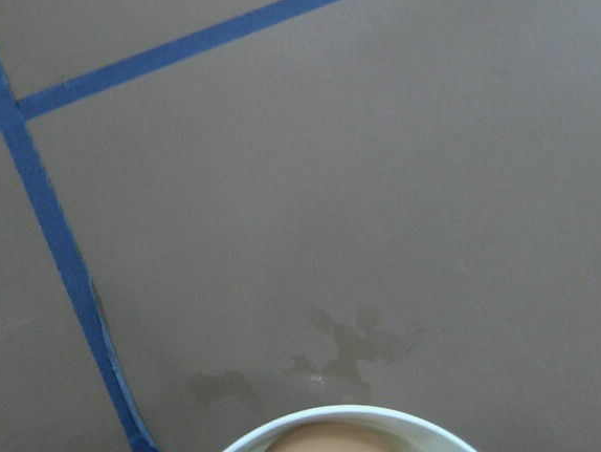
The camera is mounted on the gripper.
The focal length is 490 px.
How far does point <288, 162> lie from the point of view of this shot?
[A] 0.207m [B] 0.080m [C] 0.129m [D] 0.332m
[A]
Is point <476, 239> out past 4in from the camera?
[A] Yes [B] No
[A]
